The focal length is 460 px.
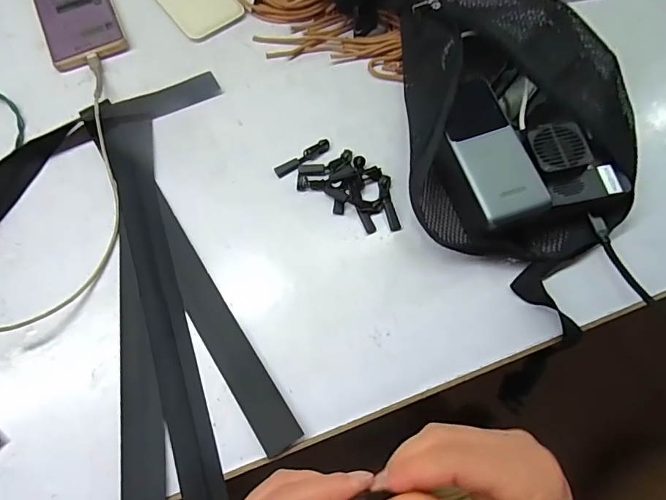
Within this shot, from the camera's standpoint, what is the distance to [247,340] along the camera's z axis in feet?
1.15

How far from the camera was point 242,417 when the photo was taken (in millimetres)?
331

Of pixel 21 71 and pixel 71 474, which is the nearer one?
pixel 71 474

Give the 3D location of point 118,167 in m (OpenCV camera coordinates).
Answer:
(-0.193, -0.074, 0.394)

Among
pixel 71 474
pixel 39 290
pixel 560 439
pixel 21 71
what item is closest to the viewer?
pixel 71 474

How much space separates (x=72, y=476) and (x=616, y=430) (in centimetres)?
102.0

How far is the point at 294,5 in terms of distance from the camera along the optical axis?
1.533ft

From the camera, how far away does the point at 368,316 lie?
1.207 feet

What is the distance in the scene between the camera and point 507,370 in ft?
1.63

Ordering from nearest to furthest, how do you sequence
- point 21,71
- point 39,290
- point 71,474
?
point 71,474 < point 39,290 < point 21,71

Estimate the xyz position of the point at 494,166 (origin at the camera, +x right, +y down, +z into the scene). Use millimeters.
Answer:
(125, -65, 372)

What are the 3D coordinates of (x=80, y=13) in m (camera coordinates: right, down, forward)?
(-0.262, -0.245, 0.455)

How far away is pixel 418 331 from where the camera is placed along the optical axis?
0.37 m

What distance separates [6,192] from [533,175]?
437 millimetres

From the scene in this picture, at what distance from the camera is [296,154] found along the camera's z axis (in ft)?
1.36

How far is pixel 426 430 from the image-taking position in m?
0.26

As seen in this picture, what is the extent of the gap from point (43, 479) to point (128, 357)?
0.326 feet

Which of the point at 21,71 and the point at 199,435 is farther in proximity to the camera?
the point at 21,71

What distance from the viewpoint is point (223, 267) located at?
372 mm

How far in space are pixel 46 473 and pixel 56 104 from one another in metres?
0.33

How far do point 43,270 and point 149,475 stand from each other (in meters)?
0.19

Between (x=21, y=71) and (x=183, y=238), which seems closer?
(x=183, y=238)

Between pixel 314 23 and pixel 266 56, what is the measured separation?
0.212 feet
